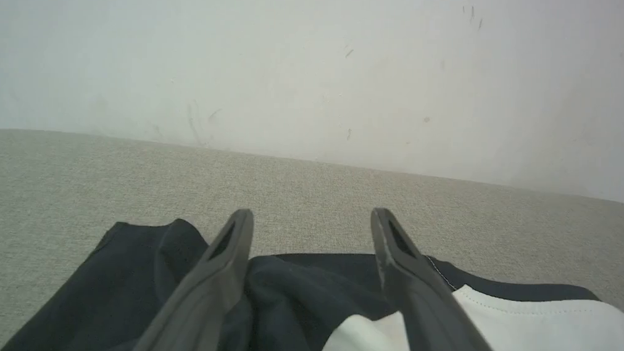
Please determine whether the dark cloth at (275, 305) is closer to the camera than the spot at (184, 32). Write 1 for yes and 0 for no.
1

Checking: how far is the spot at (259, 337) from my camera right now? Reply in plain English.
Looking through the camera, the spot at (259, 337) is about 16.8 centimetres away.

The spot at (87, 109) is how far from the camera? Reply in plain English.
The estimated depth of the spot at (87, 109) from the camera is 50.2 centimetres.

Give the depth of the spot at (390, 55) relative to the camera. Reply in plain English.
The depth of the spot at (390, 55) is 45.6 centimetres.

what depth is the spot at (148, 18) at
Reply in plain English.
The spot at (148, 18) has a depth from the camera of 42.9 centimetres.

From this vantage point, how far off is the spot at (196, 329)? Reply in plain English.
The z-distance from the camera to the spot at (196, 329) is 6.5 centimetres.

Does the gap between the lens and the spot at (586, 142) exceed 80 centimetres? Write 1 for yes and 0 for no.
0

